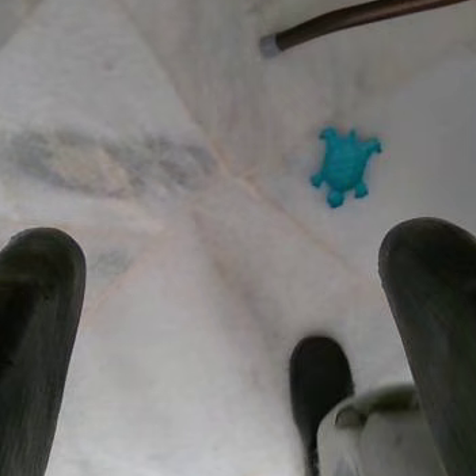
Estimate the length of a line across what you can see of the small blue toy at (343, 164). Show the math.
Physical size: about 9.2 cm
Endpoints: (330, 207), (354, 131)
Size in pixels = sqrt((354 - 330)^2 + (207 - 131)^2) = 80 px
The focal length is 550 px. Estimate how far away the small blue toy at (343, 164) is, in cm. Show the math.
Depth = focal length * physical size / size in pixels = 550 * 9.2 / 80 = 63.2 cm
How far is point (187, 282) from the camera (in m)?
0.65
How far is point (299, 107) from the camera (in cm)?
65.6
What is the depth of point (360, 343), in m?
0.63
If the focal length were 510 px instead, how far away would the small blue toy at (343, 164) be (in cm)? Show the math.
Depth = focal length * physical size / size in pixels = 510 * 9.2 / 80 = 58.6 cm
